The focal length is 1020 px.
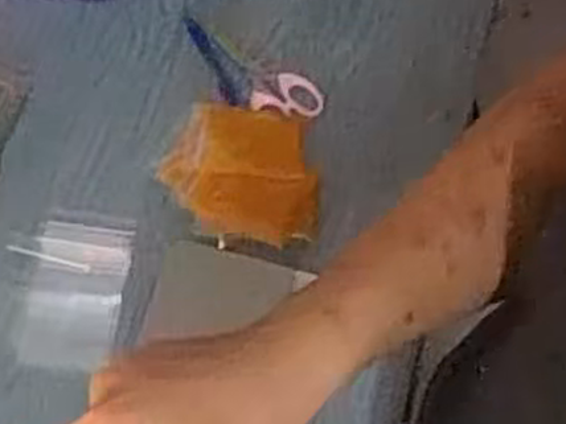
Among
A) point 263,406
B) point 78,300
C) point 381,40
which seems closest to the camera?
point 263,406

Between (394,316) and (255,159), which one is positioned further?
(255,159)

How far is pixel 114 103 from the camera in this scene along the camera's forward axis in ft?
2.846

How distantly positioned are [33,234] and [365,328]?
43.2 cm

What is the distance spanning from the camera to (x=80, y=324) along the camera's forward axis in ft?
2.609

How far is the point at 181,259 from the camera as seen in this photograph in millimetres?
801

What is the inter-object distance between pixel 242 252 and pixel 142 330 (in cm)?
10.0

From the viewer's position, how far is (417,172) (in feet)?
2.812

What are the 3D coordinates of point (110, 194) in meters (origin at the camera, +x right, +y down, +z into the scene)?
(-0.142, -0.014, 0.834)

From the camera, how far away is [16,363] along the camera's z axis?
30.65 inches

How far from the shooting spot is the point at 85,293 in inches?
31.65

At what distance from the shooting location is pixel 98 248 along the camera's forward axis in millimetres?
817

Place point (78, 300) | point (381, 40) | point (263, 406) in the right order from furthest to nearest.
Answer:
point (381, 40) → point (78, 300) → point (263, 406)

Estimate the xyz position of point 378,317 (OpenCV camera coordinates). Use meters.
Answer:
(0.043, 0.047, 0.459)

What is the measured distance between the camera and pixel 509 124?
19.49 inches

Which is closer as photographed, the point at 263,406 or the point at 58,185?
the point at 263,406

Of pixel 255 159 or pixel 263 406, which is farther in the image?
pixel 255 159

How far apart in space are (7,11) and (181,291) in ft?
1.053

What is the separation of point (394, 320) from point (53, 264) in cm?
41.9

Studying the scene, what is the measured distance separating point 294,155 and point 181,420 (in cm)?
42.4

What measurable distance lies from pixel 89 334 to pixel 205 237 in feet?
0.388

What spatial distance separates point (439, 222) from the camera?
0.473 m

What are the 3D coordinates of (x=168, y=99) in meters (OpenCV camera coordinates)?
(-0.098, -0.096, 0.867)
